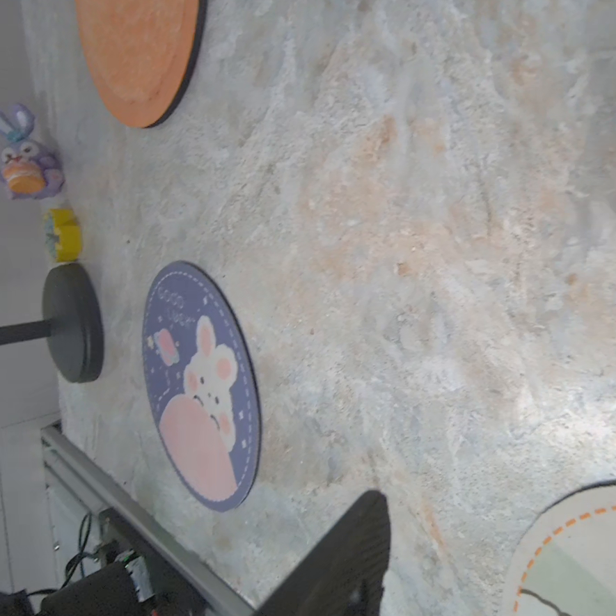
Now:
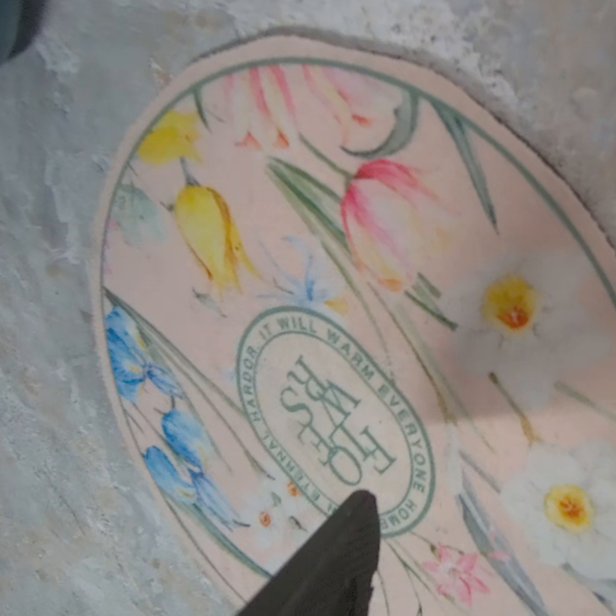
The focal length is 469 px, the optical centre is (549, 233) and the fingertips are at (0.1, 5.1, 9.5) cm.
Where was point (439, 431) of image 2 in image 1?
out of view
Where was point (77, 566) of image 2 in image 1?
[456, 267]
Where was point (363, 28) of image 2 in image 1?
out of view
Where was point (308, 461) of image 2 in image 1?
out of view
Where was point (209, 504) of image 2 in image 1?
out of view
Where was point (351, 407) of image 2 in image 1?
out of view
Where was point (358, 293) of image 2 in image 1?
out of view
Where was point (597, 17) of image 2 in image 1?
out of view
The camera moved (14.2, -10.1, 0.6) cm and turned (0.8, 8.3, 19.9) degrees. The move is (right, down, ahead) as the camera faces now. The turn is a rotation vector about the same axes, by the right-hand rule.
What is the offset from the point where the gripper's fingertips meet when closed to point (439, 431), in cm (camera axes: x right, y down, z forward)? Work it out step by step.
In image 1: out of view, so can't triangulate
Depth ≈ 11.6 cm
Right of the camera ≈ -2.7 cm
Down from the camera ≈ 4.6 cm
Offset = (right, down, depth) − fingertips = (-2.7, 4.6, 11.6) − (0.1, 5.1, 9.5) = (-2.8, -0.5, 2.1) cm
Between the fingers? no
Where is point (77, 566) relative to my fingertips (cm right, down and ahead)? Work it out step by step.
In image 1: (456, 267)
Lens distortion: small
With the camera's turn undone = (456, 267) rotated by (-0.8, -8.3, -19.9) degrees = (403, 318)
Parallax in x = 403 − 77 = 326 px
Pixels from centre = 403 − 549 = -146 px
Depth = (focal length × move right − pixels from centre × move ahead) / parallax = (469 × 14.2 − (-146) × 0.6) / 326 = (6659.8 − (-87.6)) / 326 = 6747.4 / 326 = 20.7 cm
Right of the camera ≈ -21.0 cm
Down from the camera ≈ 13.8 cm
Offset = (right, down, depth) − fingertips = (-21.0, 13.8, 20.7) − (0.1, 5.1, 9.5) = (-21.1, 8.7, 11.2) cm
Between the fingers? no
